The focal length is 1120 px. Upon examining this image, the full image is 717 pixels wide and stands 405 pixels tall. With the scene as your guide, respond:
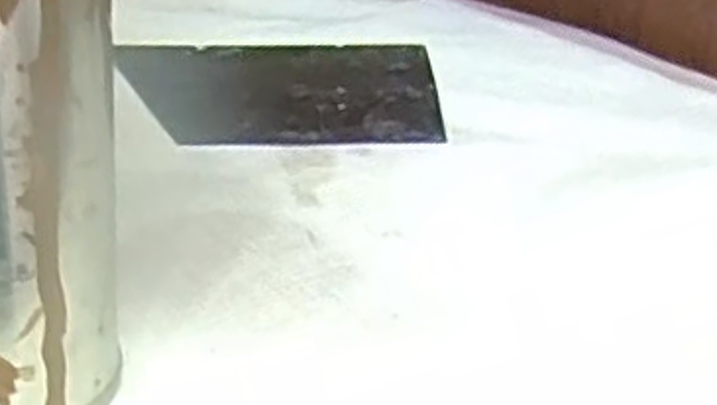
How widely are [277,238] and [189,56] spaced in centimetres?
15.6

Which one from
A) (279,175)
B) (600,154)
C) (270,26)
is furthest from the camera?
(270,26)

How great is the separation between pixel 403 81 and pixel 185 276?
152mm

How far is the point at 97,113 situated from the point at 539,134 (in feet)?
0.59

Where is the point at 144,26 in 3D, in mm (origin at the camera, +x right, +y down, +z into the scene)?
(-82, -67, 424)

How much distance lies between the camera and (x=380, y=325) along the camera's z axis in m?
0.22

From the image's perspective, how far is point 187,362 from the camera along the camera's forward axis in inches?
8.18

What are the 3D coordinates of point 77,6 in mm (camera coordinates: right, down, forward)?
(-42, -29, 164)

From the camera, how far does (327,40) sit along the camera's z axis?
412 millimetres

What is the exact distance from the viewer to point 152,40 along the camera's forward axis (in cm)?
40.7

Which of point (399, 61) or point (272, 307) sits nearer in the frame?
point (272, 307)

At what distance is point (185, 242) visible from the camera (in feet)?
0.82

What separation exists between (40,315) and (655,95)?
0.24 meters

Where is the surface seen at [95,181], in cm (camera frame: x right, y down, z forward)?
(-4.2, -0.3, 17.8)

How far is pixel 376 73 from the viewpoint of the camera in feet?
1.23

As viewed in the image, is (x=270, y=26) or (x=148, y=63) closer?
(x=148, y=63)

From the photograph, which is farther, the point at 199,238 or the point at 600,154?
the point at 600,154

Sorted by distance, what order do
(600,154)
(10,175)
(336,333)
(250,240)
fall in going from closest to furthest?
1. (10,175)
2. (336,333)
3. (250,240)
4. (600,154)

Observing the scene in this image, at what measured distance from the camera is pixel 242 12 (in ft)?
1.47

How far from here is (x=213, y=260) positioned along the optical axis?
242 millimetres

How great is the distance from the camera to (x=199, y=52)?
398mm

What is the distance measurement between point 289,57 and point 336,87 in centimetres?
3.5

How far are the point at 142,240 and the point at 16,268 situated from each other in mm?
80
